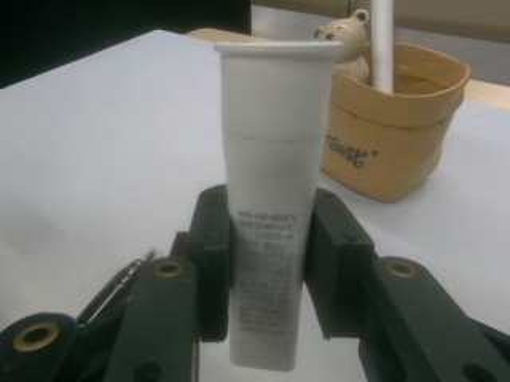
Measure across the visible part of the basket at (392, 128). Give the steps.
Actual size ≈ 9.9 cm
Edge pixels: (357, 190), (415, 46)
Size in the image = √((415 - 357)² + (190 - 46)²) = 155 px
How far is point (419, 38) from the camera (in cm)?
192.4
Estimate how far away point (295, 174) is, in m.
0.08
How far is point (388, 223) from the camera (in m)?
0.21
